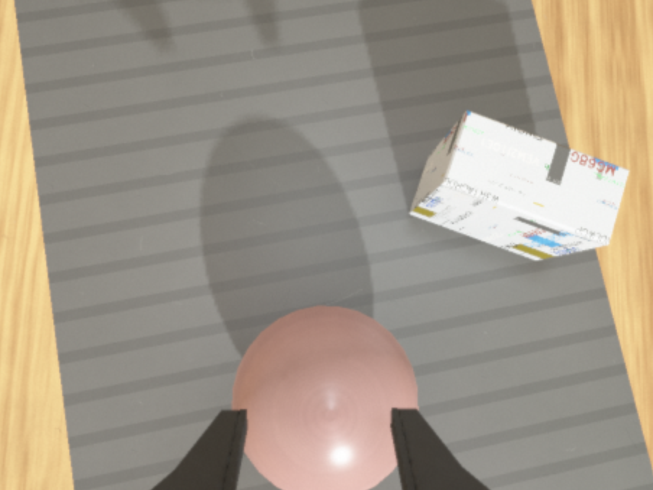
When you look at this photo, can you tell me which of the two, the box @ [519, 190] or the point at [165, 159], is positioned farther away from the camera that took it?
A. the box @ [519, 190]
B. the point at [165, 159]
B
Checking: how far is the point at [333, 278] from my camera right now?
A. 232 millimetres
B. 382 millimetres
A
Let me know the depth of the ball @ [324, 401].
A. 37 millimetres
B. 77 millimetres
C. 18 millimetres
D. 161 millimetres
D
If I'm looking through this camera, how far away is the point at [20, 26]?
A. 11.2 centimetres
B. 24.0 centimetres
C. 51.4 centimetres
B
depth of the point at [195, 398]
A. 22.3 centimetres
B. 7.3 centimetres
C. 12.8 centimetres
A
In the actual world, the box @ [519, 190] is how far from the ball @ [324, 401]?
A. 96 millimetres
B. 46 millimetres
A
